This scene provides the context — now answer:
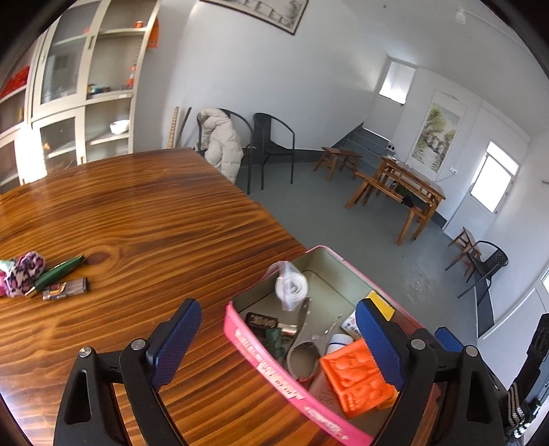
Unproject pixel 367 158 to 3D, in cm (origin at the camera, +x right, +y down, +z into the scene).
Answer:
(188.7, -174.5, 391.8)

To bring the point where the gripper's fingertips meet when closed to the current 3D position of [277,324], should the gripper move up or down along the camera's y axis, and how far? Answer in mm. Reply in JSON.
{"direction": "down", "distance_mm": 62}

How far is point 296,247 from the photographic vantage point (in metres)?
0.40

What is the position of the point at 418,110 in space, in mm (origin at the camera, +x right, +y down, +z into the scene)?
(3111, -2894, 3216)

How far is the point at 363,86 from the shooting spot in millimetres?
3165

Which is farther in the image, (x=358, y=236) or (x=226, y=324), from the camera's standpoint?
(x=358, y=236)

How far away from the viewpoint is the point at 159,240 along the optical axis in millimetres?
315

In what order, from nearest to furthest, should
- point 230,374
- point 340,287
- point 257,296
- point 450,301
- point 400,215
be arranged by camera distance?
point 230,374 < point 257,296 < point 340,287 < point 450,301 < point 400,215

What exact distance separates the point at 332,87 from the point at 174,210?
3.53m

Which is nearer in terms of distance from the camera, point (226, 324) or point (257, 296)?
point (226, 324)

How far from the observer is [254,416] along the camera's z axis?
0.17 meters

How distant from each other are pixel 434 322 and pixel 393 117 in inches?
169.25

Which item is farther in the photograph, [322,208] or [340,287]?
[322,208]

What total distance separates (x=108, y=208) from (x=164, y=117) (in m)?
1.72

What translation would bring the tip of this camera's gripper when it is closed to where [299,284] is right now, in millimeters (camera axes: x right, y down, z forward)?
(27, 17, 122)

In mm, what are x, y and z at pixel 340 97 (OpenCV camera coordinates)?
(1100, -2524, 2984)

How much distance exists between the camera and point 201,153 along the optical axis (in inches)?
67.21

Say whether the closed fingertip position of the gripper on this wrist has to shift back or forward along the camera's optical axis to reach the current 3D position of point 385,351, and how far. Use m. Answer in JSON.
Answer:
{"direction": "back", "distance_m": 0.058}

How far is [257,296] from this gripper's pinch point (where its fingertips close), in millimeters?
143

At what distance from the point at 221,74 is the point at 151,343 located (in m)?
2.32

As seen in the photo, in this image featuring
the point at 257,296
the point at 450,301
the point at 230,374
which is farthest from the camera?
the point at 450,301

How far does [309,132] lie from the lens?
3087 mm

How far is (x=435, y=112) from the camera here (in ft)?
9.80

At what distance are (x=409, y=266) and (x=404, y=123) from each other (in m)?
3.54

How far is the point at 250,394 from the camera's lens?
187 mm

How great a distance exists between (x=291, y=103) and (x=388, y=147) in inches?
108.30

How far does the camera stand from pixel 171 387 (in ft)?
0.54
